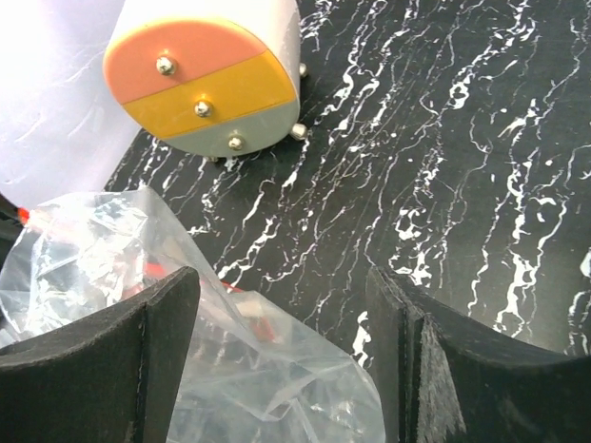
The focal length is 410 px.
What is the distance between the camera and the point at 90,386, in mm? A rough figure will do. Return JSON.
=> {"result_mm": 72}
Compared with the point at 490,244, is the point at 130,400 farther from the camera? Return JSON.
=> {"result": false}
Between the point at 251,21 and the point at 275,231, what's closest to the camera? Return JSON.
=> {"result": "point at 251,21"}
